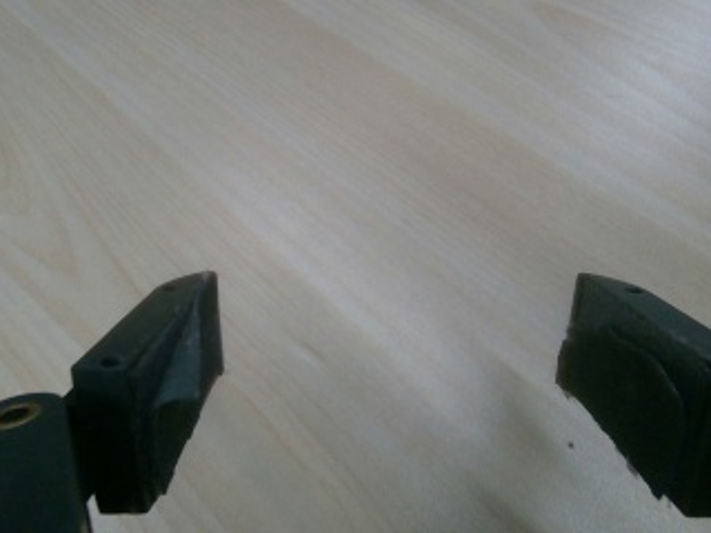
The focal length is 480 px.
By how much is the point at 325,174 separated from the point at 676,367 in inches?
4.39

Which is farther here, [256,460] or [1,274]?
[1,274]

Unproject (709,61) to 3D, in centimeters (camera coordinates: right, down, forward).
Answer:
(12.7, -7.4, 17.4)

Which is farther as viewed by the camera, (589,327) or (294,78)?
(294,78)

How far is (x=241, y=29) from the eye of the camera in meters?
0.190

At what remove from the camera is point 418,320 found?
5.19 inches

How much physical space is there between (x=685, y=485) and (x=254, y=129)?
0.487 ft

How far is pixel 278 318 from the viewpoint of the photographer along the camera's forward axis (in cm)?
13.3

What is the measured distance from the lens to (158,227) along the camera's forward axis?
0.486 feet

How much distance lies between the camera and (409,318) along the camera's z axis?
0.132m

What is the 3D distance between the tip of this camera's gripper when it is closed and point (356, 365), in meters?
0.025

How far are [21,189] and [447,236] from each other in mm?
139

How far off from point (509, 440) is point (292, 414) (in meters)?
0.054

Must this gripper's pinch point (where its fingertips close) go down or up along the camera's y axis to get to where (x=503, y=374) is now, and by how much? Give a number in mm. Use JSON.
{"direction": "down", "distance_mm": 21}

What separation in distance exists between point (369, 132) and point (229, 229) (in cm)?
5.7

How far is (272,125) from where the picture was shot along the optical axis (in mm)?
166

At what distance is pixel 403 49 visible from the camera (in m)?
0.181

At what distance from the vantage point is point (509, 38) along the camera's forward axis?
182 mm

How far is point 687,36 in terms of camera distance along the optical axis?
179 mm

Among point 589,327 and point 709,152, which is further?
point 709,152

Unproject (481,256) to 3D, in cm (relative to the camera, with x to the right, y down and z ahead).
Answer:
(3.6, -0.3, 14.0)

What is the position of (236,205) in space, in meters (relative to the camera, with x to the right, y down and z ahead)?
(-0.037, -0.019, 0.151)

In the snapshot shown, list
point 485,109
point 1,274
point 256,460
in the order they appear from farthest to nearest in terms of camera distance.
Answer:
point 485,109
point 1,274
point 256,460

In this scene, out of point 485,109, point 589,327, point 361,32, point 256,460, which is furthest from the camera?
point 361,32

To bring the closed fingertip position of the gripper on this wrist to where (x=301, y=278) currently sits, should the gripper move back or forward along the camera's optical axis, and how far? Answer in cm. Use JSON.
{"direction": "forward", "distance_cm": 2.6}

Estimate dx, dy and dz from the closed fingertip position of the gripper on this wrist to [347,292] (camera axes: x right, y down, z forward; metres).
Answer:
(-0.009, 0.001, 0.024)

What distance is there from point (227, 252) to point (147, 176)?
0.042m
